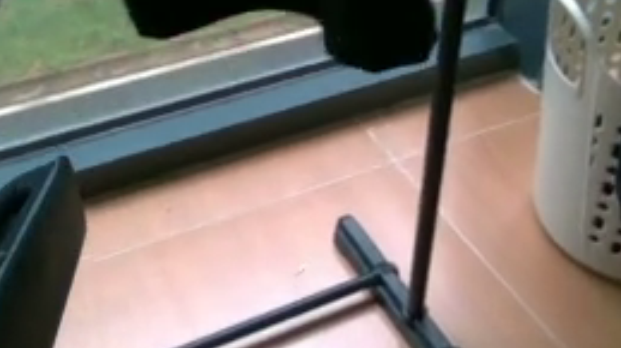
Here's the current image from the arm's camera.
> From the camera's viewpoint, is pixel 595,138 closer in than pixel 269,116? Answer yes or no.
yes
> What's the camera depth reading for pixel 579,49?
approx. 1.01 m
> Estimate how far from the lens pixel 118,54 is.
approx. 1.21 m
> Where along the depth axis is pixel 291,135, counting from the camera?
approx. 1.37 m
